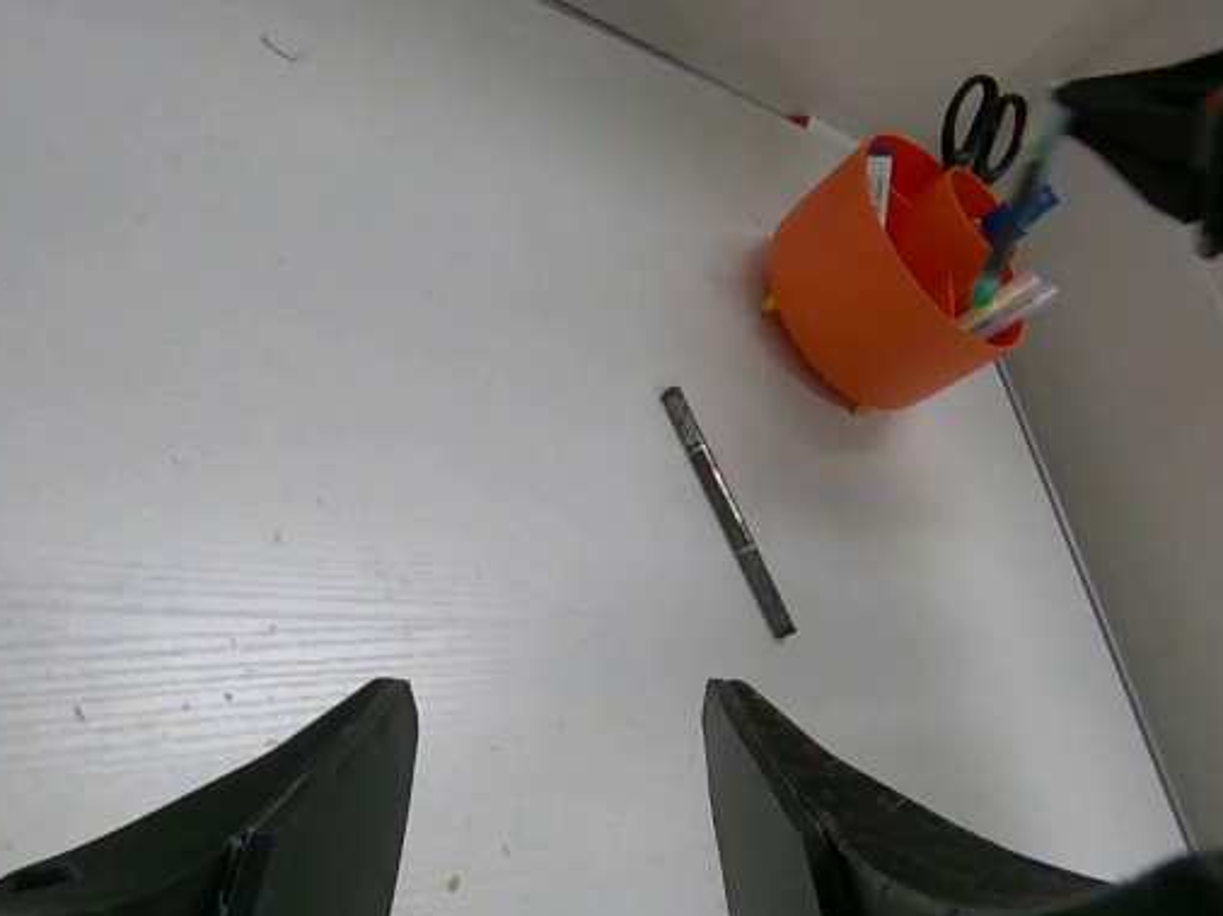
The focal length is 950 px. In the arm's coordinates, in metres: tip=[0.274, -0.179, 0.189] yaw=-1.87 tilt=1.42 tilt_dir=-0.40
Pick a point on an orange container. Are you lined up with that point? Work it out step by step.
Orange container: pixel (885, 344)
Going straight down, the gripper lands at: (228, 890)
Offset right in the image ~ 0.289 m
Offset up in the image ~ 0.321 m
Image right, in the arm's axes = (cos(yaw), sin(yaw)) = (cos(-1.87), sin(-1.87)) = (-0.295, -0.956)
Image up, in the arm's axes = (-sin(yaw), cos(yaw)) = (0.956, -0.295)
Move = offset right * image right + offset up * image up = 0.289 * (-0.295, -0.956) + 0.321 * (0.956, -0.295) = (0.222, -0.371) m
Goal = tip + move = (0.274, -0.179) + (0.222, -0.371) = (0.496, -0.550) m
Length of the move = sqrt(0.222**2 + (-0.371)**2) = 0.432 m
Lined up (within 0.02 m)? 0.432 >= 0.02, so no
